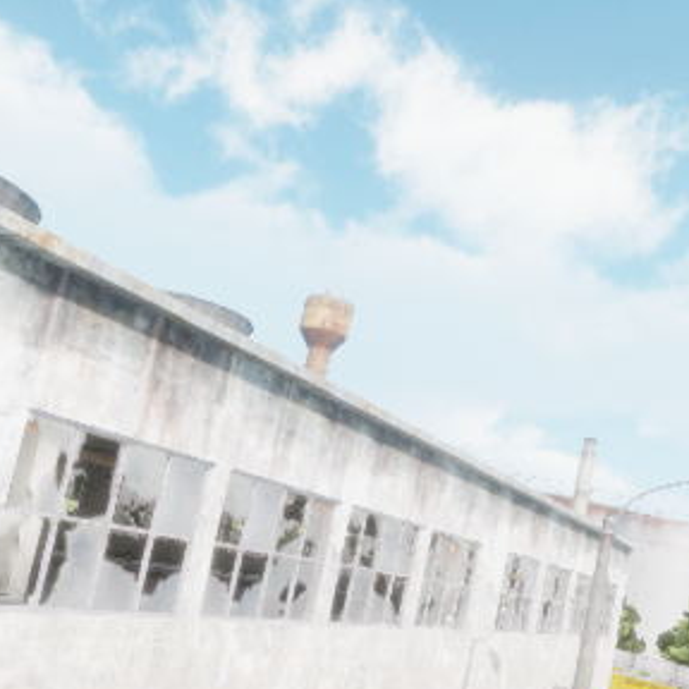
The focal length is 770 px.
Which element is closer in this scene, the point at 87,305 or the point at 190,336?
the point at 87,305

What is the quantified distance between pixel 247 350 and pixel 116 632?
4867 mm

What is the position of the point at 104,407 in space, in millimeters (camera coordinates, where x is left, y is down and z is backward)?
(3408, 949, -10614)

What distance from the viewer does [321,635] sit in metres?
15.3

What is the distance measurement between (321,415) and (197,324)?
430cm

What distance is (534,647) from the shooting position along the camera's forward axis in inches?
1047

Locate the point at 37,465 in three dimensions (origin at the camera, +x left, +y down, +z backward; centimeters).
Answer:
(539, 216, -1294)

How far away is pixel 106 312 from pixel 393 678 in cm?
1218

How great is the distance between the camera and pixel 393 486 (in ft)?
57.7

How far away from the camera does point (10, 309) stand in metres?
9.43

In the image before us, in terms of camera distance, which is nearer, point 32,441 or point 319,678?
point 32,441

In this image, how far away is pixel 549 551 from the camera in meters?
27.3

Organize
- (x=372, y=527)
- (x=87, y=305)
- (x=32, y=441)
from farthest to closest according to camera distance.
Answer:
(x=372, y=527), (x=32, y=441), (x=87, y=305)

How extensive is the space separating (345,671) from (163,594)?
22.4m

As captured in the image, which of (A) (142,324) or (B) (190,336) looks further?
(B) (190,336)

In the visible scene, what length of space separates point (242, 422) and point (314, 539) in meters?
35.3

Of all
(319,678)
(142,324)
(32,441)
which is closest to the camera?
(142,324)

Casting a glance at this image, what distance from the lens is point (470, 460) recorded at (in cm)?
2007

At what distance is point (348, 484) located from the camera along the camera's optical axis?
15965 mm

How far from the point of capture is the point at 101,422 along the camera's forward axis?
10.6m

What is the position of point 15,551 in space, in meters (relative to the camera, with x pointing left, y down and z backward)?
(5.72, 3.63, -12.61)

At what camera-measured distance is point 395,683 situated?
18.0 metres

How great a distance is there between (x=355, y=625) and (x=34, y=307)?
34.9 ft
